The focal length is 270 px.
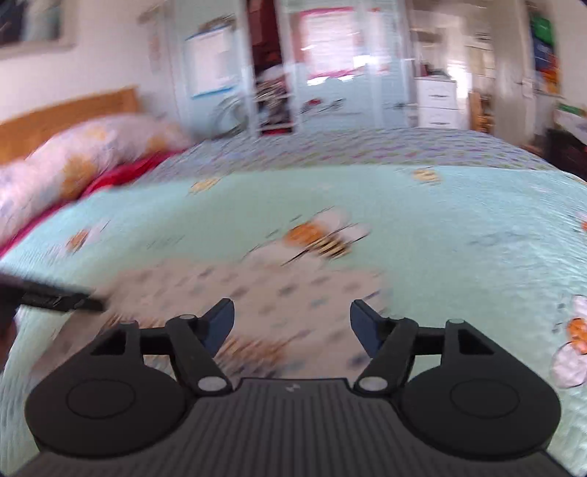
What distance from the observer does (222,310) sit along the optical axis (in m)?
0.11

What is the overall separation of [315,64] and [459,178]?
182.9 centimetres

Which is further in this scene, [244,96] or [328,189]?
[244,96]

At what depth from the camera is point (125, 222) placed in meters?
0.55

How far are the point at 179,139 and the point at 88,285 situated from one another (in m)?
1.24

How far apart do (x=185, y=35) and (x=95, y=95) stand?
4.106 feet

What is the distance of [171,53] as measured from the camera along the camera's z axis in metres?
1.88

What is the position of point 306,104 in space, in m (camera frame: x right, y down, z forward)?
(0.091, -1.105, 2.053)

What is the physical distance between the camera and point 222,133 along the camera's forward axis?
229.1 cm

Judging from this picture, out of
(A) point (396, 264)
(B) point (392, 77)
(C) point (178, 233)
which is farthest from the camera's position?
(B) point (392, 77)

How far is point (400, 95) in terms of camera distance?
1883mm

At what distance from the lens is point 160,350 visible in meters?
0.08

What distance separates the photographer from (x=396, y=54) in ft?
5.62

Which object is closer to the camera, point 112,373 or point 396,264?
point 112,373

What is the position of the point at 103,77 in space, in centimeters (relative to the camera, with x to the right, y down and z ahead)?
(-128.1, -108.2, 124.4)

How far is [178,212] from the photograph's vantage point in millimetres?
541

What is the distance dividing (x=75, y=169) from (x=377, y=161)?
104.2cm

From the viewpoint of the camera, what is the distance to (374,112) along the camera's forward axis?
1.99m

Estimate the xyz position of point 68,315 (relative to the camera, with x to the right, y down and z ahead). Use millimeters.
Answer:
(-315, 106, 269)

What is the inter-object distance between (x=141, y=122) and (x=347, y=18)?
1737mm

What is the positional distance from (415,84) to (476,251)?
2101 mm

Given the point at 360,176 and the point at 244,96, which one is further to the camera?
the point at 244,96

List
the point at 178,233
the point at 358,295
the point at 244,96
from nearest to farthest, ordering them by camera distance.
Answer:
the point at 358,295
the point at 178,233
the point at 244,96
